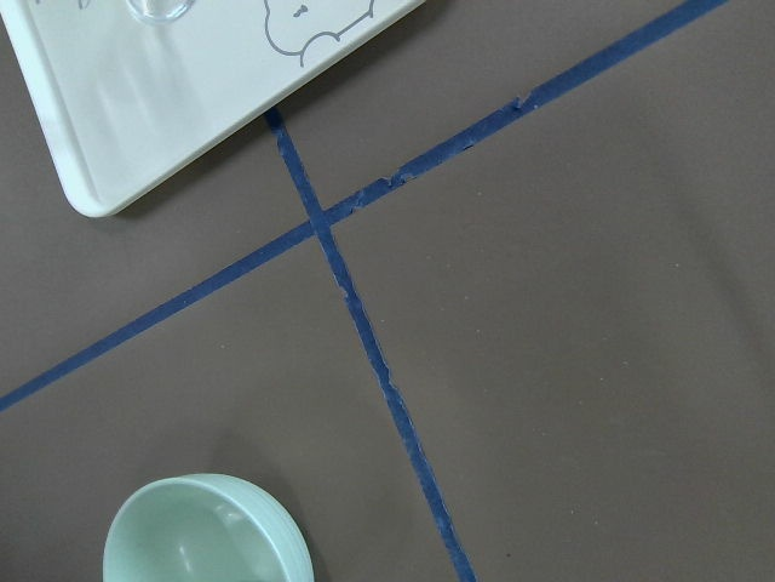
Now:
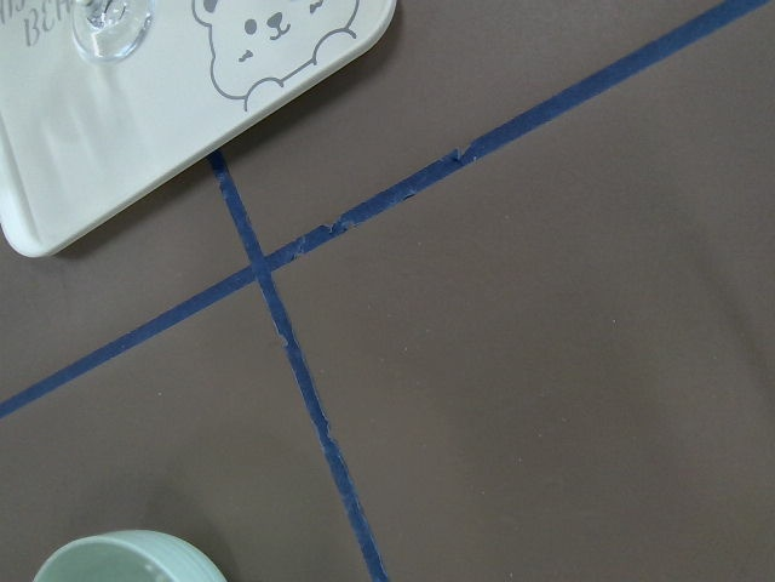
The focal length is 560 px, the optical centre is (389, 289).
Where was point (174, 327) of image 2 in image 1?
[235, 282]
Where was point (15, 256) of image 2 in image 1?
[75, 217]
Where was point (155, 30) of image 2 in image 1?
out of view
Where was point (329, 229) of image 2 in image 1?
[388, 182]
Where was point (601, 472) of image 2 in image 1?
[662, 412]
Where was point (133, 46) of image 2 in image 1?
[185, 7]
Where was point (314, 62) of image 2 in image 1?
[370, 15]
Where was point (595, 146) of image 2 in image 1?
[659, 91]
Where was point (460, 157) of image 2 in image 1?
[521, 105]
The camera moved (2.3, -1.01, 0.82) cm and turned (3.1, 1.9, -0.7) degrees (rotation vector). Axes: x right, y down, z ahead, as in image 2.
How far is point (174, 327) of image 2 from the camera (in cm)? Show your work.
Same point in image 1: (235, 282)
Lens distortion: small
Corrected for the turn = (235, 282) rotated by (-3.1, -1.9, 0.7) degrees = (215, 310)
Parallax in x = 215 - 174 = 41 px
Pixels from centre = 215 - 389 = -174 px
Depth = (focal length * move right - pixels from centre * move ahead) / parallax = (560 * 2.3 - (-174) * 0.82) / 41 = (1288 - (-142.68)) / 41 = 1430.68 / 41 = 34.9 cm
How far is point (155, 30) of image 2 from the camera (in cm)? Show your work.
Same point in image 1: out of view, so can't triangulate
Estimated depth ≈ 35.6 cm
